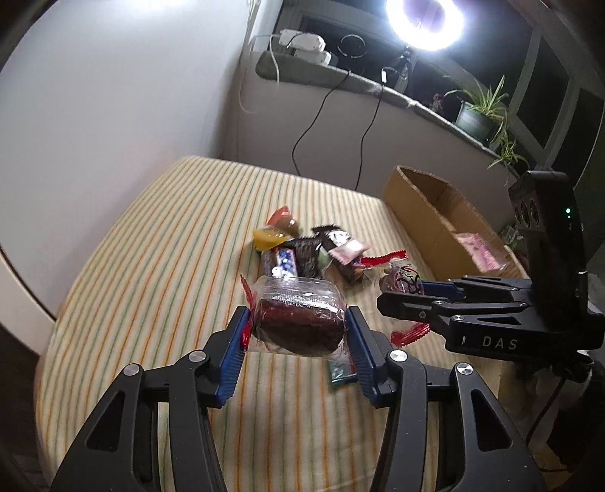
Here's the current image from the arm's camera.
Operator: Of the spot at (x=173, y=264) and the spot at (x=169, y=311), which sits deeper in the scene?
Robot: spot at (x=173, y=264)
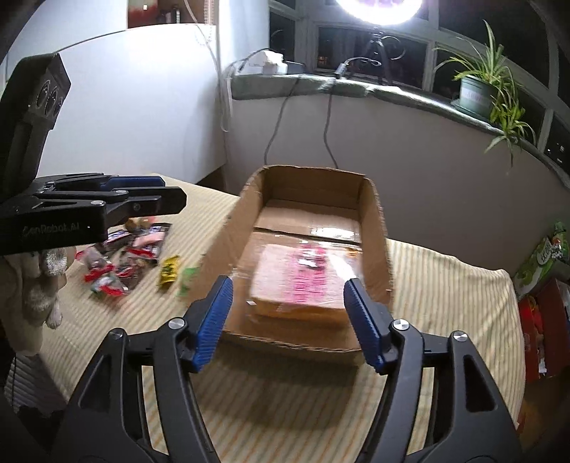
Operator: Of the spot at (x=174, y=305) and the spot at (x=326, y=108), which sits deeper in the scene?
Robot: spot at (x=326, y=108)
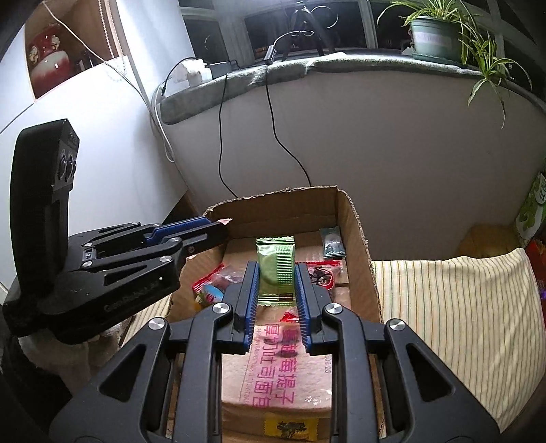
Operator: Of the spot at (x=182, y=93) and the spot at (x=218, y=165), which sits deeper in the scene?
Robot: spot at (x=218, y=165)
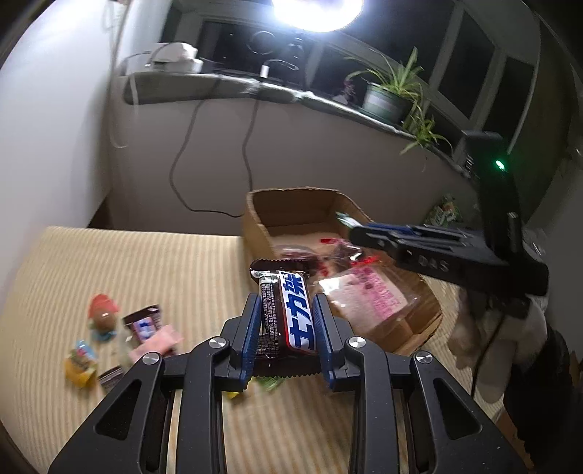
Operator: Of the spot at (x=343, y=381) and the spot at (x=161, y=251), which sits deeper in the scene?
Robot: spot at (x=161, y=251)
